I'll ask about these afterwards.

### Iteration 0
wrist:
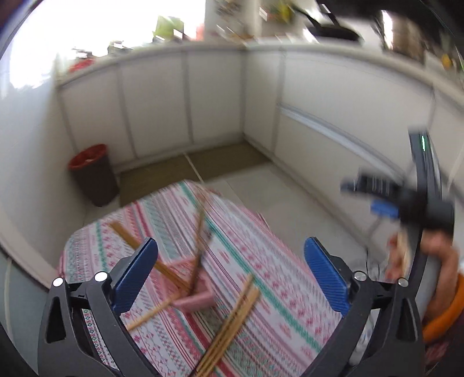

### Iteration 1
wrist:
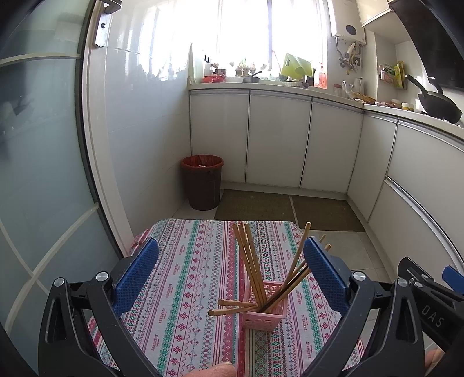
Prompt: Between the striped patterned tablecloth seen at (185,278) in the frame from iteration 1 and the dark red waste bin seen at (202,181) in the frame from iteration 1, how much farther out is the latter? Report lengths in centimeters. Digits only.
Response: 61.7

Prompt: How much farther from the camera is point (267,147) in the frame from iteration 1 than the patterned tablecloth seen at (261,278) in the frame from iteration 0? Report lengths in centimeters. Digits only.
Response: 78.5

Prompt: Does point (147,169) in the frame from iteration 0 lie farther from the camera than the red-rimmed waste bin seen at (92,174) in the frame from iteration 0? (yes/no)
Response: Yes

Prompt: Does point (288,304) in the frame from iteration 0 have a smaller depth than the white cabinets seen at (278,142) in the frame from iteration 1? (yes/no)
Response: Yes

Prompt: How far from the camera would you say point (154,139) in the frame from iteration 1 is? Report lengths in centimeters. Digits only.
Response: 75.2

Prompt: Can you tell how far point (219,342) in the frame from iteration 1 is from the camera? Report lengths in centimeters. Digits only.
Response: 25.6

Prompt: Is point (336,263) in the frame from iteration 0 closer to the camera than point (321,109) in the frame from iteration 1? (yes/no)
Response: Yes

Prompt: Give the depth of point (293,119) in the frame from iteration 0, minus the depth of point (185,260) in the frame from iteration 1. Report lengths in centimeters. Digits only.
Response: 37.1

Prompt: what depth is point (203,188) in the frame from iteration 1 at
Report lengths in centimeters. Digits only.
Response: 104.5

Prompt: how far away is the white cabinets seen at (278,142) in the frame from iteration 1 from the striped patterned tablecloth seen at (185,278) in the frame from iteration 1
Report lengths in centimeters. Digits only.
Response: 97.7

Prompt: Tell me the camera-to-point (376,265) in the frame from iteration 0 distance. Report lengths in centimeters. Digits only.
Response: 55.8

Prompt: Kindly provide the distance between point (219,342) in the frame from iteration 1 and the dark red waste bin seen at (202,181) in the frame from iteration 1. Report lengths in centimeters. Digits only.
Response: 85.0

